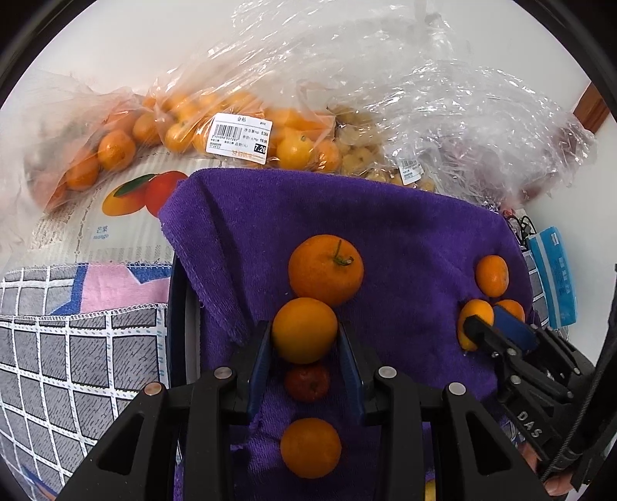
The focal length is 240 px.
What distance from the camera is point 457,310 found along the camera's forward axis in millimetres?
172

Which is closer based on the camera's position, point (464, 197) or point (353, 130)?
point (353, 130)

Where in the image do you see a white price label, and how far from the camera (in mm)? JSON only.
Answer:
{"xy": [240, 138], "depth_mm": 165}

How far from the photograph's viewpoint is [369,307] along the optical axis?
0.510ft

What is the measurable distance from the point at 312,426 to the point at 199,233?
0.385ft

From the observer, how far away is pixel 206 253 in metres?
0.121

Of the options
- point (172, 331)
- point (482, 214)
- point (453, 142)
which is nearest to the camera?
point (172, 331)

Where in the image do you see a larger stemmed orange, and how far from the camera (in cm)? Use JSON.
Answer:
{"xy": [326, 269], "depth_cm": 12.1}

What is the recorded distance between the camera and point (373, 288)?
0.531 ft

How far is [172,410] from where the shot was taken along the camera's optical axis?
0.061 metres

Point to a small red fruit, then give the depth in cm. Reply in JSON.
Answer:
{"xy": [307, 382], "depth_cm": 11.2}

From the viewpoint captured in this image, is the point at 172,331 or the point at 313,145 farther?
the point at 313,145

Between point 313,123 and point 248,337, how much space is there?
17.7 cm

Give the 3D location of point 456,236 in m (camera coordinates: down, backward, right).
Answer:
(-0.030, -0.195, 0.147)

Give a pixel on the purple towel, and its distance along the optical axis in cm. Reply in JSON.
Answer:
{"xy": [405, 238], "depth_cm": 18.6}

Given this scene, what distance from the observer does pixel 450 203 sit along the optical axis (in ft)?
0.600

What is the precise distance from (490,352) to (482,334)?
0.016 metres

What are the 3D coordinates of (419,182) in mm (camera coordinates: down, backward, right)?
(-84, -203, 113)

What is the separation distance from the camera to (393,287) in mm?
166

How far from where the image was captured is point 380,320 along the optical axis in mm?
153

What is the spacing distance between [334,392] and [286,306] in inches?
2.51
